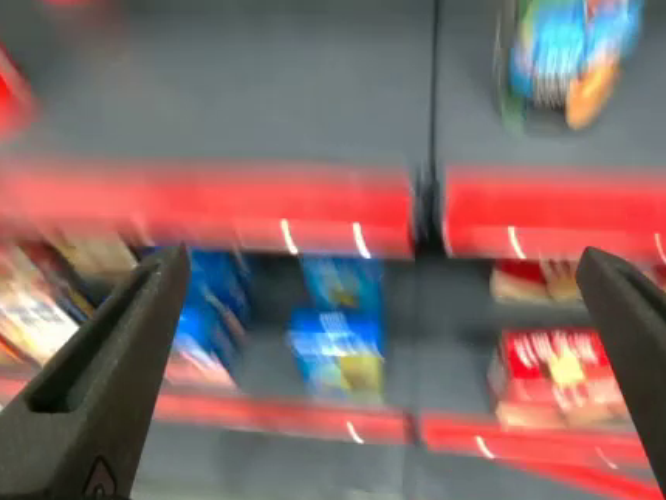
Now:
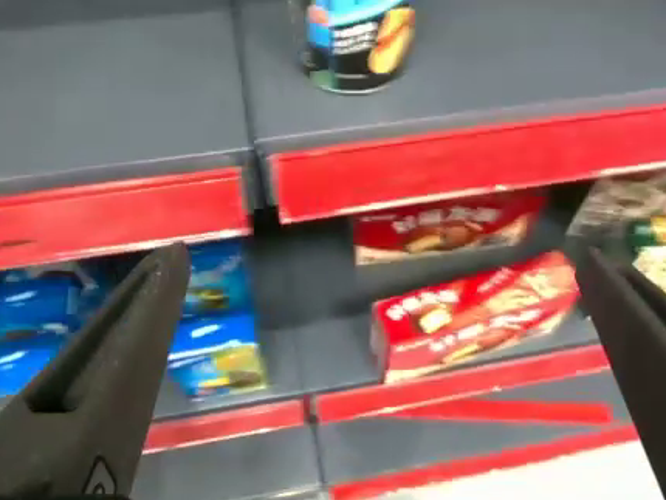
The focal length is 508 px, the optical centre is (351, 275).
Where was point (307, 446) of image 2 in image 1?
[401, 462]
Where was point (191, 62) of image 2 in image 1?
[387, 86]
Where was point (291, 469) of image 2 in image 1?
[382, 482]
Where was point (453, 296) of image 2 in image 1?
[589, 351]
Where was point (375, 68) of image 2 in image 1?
[567, 113]
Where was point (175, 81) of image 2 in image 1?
[370, 101]
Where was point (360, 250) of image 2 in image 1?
[501, 283]
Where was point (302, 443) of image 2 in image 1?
[398, 458]
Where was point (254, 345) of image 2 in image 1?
[377, 356]
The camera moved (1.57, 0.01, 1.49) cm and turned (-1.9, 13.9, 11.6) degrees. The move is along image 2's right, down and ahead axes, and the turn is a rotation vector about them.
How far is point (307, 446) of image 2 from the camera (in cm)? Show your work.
Match in image 1: (401, 462)
Lens distortion: small
Without the rotation = (401, 462) rotated by (1.9, -13.9, -11.6) degrees = (313, 441)
Parallax in x = 313 − 307 = 6 px, too small to triangulate
Depth by eye ≈ 101.4 cm
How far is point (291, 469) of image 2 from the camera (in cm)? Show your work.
Match in image 1: (382, 482)
Lens distortion: small
Without the rotation = (382, 482) rotated by (1.9, -13.9, -11.6) degrees = (298, 466)
Parallax in x = 298 − 291 = 7 px, too small to triangulate
Depth by eye ≈ 99.1 cm
